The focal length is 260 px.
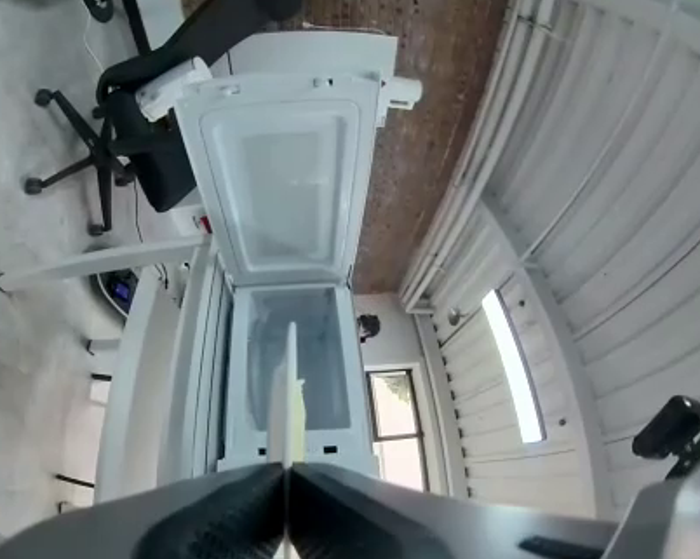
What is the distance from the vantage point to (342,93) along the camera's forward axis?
0.281 m

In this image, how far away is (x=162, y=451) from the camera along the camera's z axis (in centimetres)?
22.9

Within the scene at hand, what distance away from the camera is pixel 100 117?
0.840 metres

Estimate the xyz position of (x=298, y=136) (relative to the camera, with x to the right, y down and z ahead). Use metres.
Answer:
(-0.055, -0.178, 0.313)

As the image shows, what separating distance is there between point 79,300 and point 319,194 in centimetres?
109.1

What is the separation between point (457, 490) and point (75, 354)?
3432 mm

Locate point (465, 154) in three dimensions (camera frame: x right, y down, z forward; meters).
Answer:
(0.996, -1.064, 2.216)

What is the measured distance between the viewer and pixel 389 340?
10.875 feet

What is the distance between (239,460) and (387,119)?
7.491 feet

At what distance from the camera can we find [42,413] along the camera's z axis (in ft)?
1.344

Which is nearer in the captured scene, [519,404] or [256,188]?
[256,188]

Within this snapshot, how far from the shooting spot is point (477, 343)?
263.9 cm

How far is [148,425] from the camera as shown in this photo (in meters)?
0.356

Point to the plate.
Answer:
(284,387)

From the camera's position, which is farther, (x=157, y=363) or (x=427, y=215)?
(x=427, y=215)

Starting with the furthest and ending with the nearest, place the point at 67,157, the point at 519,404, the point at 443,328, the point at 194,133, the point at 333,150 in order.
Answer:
the point at 443,328
the point at 519,404
the point at 67,157
the point at 333,150
the point at 194,133

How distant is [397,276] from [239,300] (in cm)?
313.7

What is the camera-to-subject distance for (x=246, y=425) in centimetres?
32.9
